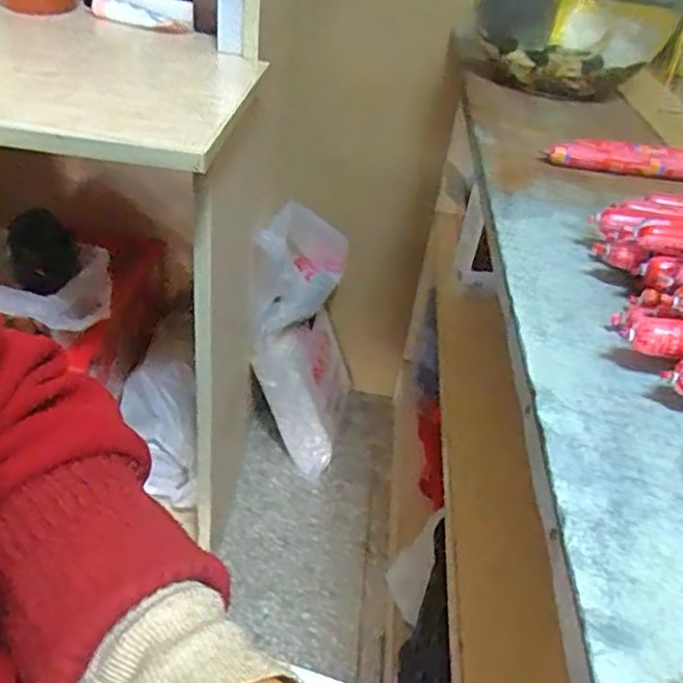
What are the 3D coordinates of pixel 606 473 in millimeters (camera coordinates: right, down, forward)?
(115, 57, 291)

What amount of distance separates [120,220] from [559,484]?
117.2 cm

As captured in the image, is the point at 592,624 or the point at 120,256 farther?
the point at 120,256

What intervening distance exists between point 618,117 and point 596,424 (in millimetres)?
598

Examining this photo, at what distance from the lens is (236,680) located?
24.6cm

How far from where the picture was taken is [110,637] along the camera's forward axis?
271 mm

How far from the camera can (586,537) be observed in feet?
0.864

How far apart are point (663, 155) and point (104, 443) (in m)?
0.539

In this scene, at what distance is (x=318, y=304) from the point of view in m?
1.179

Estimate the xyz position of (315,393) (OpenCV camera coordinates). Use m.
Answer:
(-0.049, 0.094, 1.219)

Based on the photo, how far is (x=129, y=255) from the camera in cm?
129.8

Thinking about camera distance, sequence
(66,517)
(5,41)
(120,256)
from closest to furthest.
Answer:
(66,517), (5,41), (120,256)

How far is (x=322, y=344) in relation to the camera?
1275mm

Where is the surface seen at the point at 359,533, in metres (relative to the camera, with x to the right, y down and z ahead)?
(0.031, 0.348, 1.220)

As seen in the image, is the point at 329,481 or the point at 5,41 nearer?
the point at 5,41

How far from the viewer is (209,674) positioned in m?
0.247

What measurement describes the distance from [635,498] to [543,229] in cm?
25.1

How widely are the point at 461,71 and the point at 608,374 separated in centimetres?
61.7

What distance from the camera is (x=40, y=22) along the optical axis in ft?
2.873

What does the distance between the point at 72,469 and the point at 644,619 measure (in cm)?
25.4

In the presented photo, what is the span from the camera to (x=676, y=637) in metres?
0.235

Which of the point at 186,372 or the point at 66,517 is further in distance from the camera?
the point at 186,372

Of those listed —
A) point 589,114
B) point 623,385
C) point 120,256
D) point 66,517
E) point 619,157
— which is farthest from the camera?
point 120,256
